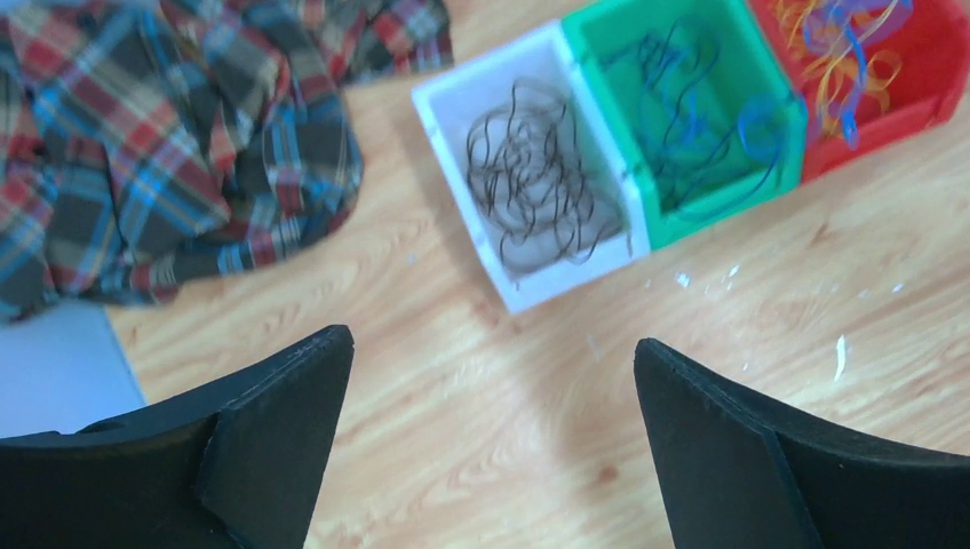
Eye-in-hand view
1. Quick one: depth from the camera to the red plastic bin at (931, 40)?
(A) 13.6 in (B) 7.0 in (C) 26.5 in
(A) 13.6 in
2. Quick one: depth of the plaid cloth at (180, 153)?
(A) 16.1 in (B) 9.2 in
(A) 16.1 in
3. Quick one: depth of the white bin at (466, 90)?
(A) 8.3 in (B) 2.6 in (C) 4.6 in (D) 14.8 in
(D) 14.8 in
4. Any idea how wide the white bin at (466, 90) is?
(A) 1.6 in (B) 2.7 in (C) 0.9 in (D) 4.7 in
(D) 4.7 in
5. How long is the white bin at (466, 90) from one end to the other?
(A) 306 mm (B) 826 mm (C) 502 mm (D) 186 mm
(D) 186 mm
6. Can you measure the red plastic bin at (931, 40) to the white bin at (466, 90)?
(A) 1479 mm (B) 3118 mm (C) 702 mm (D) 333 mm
(D) 333 mm
